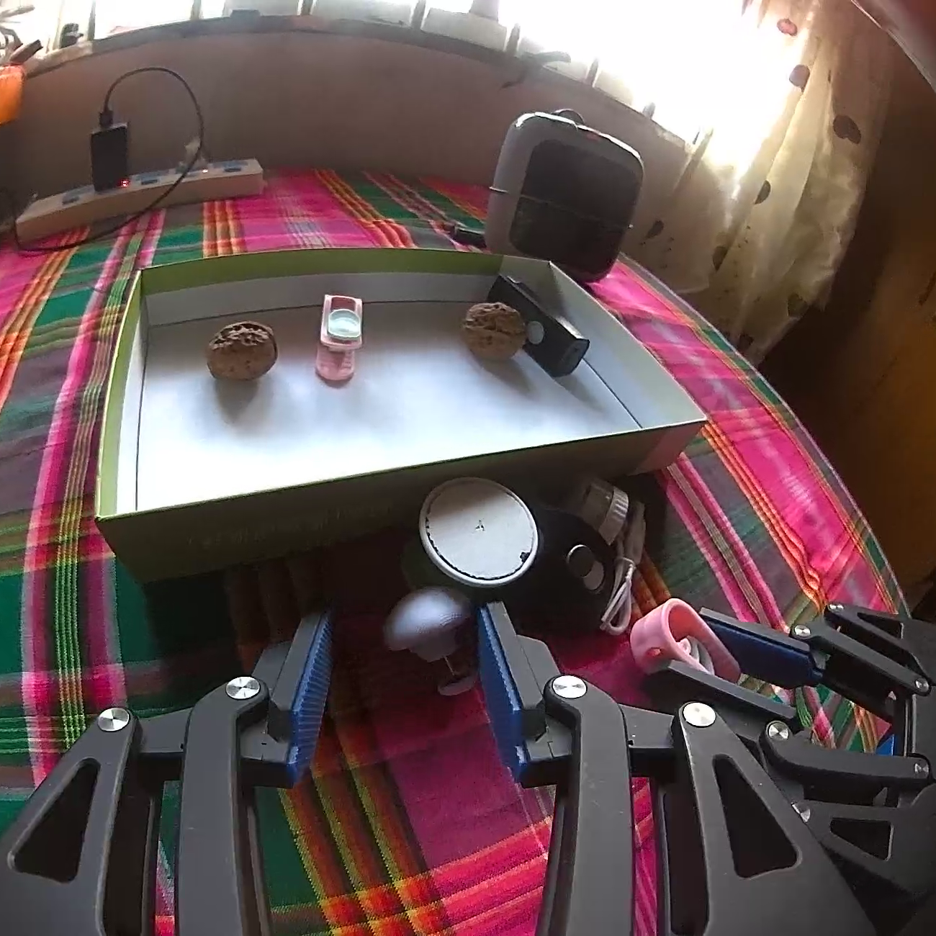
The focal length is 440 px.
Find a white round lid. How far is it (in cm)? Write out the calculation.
Pixel: (479, 528)
Edges: (426, 498), (530, 567)
Size in pixels = sqrt((530 - 426)**2 + (567 - 498)**2) = 125 px
Real size ~ 3.4 cm
Distance from the camera = focal length * real size / size in pixels = 440 * 3.4 / 125 = 12.0 cm
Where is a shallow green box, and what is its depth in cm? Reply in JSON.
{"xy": [330, 518], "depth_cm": 12.4}
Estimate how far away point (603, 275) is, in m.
0.315
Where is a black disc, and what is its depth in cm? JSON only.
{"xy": [577, 575], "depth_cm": 12.5}
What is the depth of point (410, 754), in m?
0.107
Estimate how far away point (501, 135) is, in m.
0.467
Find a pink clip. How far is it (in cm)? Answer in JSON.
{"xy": [341, 338], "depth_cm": 17.3}
